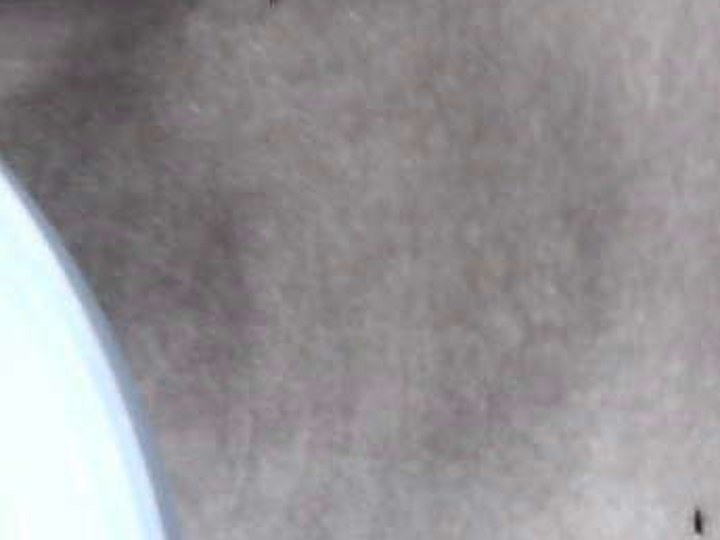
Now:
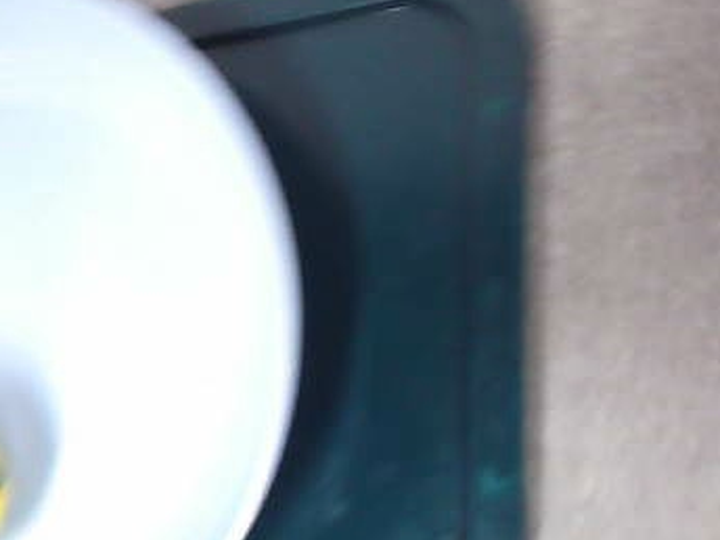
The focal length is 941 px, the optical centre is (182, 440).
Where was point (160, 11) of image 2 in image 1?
out of view
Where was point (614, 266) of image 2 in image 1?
out of view
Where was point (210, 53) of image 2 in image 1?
out of view
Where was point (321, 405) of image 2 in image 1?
out of view
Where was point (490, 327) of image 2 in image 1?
out of view
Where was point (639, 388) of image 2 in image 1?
out of view
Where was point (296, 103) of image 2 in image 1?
out of view
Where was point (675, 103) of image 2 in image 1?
out of view
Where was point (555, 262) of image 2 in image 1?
out of view
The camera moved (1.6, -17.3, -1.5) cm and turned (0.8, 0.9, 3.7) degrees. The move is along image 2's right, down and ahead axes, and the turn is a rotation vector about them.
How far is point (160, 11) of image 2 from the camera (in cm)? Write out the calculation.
Match in image 1: out of view, so can't triangulate
Depth by eye ≈ 25.8 cm
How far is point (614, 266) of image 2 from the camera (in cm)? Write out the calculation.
Match in image 1: out of view, so can't triangulate
Depth by eye ≈ 21.2 cm
